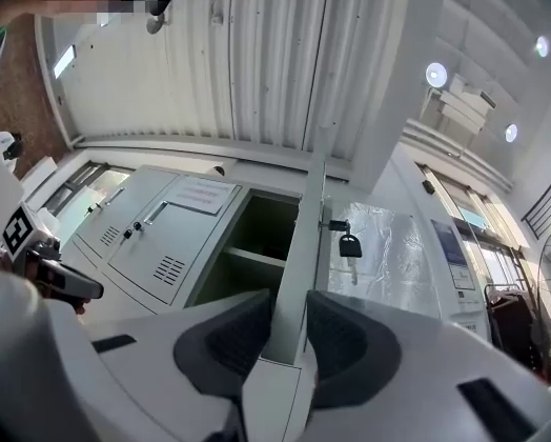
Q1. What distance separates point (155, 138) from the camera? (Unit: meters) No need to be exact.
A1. 1.66m.

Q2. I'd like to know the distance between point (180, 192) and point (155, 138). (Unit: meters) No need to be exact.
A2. About 1.93m apart.

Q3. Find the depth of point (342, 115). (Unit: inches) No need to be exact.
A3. Somewhere near 45in.

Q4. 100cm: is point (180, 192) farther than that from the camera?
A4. No

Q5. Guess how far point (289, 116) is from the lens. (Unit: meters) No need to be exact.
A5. It's 1.28m away.

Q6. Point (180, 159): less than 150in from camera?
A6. Yes

